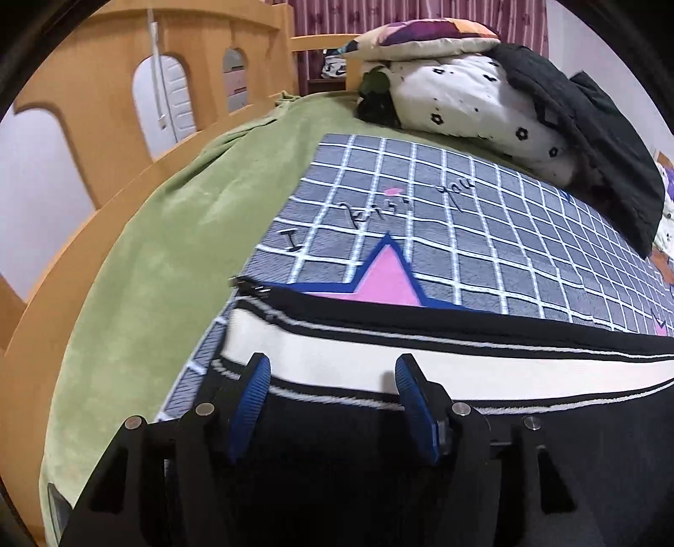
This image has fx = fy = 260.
Determine whether the grey checked blanket at (485, 236) is positioned farther from the camera than point (206, 176). Return a boolean.
false
quick check: point (372, 485) or the green bedsheet at (139, 261) closer to cam?
point (372, 485)
Tell me if point (258, 177) is farther away than point (303, 435). Return a boolean.
true
Tell me the distance from the viewpoint to point (535, 389).
11.8 cm
